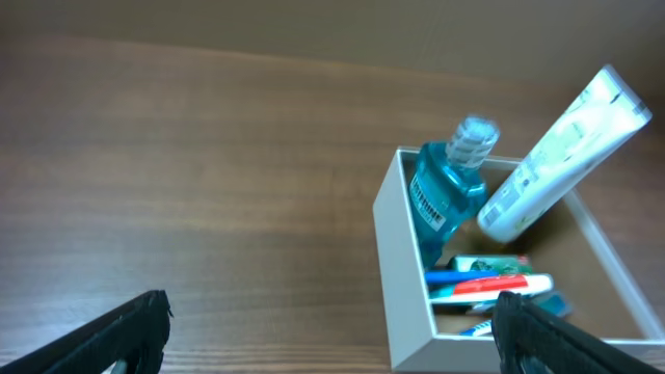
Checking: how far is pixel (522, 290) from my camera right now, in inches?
I'd say 12.5 in.
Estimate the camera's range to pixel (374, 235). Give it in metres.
Its depth is about 0.390 m.
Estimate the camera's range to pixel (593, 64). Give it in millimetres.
I'd say 672 mm.
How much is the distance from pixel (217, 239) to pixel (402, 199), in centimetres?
About 19.7 cm, straight-line.
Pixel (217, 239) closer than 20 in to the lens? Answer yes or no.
yes
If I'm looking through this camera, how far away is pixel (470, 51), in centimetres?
62.9 cm.
